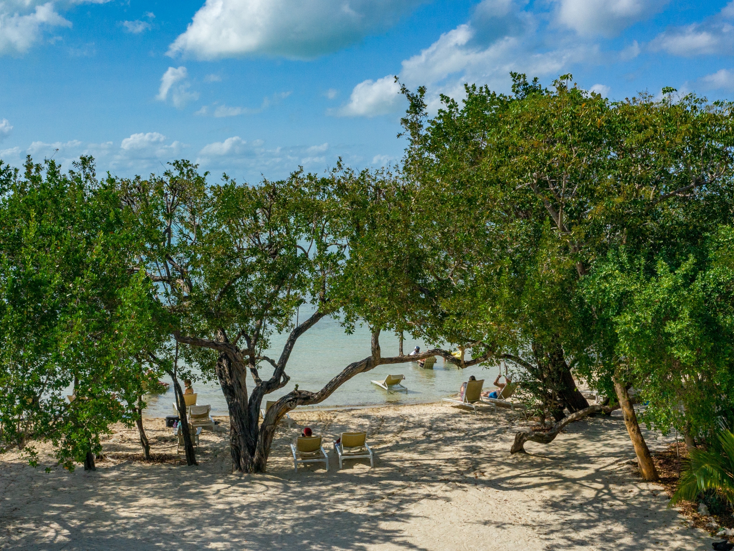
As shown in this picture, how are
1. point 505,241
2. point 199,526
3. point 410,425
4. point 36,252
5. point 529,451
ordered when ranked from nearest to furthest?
point 36,252
point 199,526
point 505,241
point 529,451
point 410,425

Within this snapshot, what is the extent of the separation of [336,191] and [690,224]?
25.5ft

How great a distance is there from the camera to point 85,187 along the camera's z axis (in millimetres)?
14795

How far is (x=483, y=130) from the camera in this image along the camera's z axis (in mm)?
15878

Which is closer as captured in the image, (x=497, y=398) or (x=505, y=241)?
(x=505, y=241)

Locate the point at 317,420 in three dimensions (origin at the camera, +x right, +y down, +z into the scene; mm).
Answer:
(-1715, 4946, 20460)

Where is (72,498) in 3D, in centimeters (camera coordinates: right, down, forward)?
(-616, 466, 1213)

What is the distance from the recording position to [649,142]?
492 inches

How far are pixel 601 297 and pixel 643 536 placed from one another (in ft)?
13.4

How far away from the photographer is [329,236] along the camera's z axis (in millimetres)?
14496

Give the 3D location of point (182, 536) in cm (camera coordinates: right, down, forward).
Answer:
(-324, 457, 1032)

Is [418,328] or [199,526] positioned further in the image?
[418,328]

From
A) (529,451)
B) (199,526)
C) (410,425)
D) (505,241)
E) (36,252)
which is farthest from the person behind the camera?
(410,425)

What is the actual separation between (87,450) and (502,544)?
6.88 m

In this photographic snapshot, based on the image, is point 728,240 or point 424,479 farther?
point 424,479

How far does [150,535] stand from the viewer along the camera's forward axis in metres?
10.3

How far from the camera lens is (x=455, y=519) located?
1138 cm

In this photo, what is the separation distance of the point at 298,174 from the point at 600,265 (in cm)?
752

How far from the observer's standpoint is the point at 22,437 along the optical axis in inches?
310

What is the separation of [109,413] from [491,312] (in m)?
6.26

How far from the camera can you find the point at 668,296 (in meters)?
9.59

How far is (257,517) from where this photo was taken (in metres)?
11.4

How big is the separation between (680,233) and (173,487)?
12235 mm
